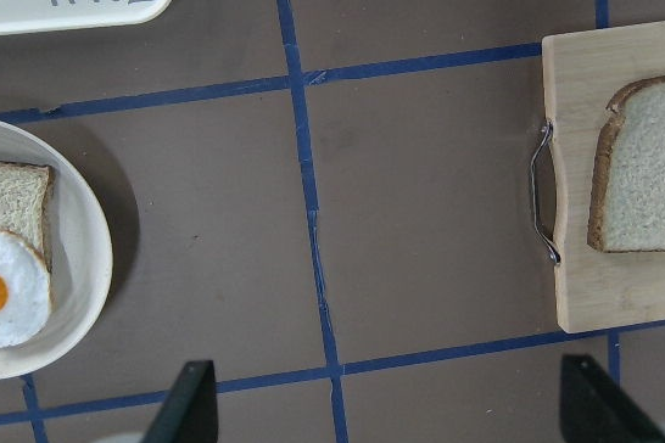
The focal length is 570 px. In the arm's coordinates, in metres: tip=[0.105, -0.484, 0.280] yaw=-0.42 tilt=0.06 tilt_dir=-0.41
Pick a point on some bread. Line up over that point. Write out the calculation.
Bread: pixel (660, 184)
Going straight down, the gripper lands at: (336, 200)
Gap right in the picture ≈ 0.246 m
Gap up in the picture ≈ 0.008 m
Picture right, in the arm's axes = (cos(yaw), sin(yaw)) = (cos(-0.42), sin(-0.42)) = (0.913, -0.408)
Picture up, in the arm's axes = (-sin(yaw), cos(yaw)) = (0.408, 0.913)
Move = gap right × picture right + gap up × picture up = 0.246 × (0.913, -0.408) + 0.008 × (0.408, 0.913) = (0.228, -0.093) m
New position = tip + move = (0.105, -0.484) + (0.228, -0.093) = (0.333, -0.577) m
Length of the move = √(0.228² + (-0.093)²) = 0.246 m
Already lined up (within 0.02 m)? 0.246 ≥ 0.02, so no
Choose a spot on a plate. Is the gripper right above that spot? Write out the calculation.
Plate: pixel (80, 244)
Going straight down, the gripper lands at: (336, 200)
Gap right in the picture ≈ -0.194 m
Gap up in the picture ≈ -0.026 m
Picture right, in the arm's axes = (cos(yaw), sin(yaw)) = (cos(-0.42), sin(-0.42)) = (0.913, -0.408)
Picture up, in the arm's axes = (-sin(yaw), cos(yaw)) = (0.408, 0.913)
Move = gap right × picture right + gap up × picture up = -0.194 × (0.913, -0.408) + (-0.026) × (0.408, 0.913) = (-0.188, 0.055) m
New position = tip + move = (0.105, -0.484) + (-0.188, 0.055) = (-0.083, -0.429) m
Length of the move = √((-0.188)² + 0.055²) = 0.196 m
Lined up (within 0.02 m)? 0.196 ≥ 0.02, so no
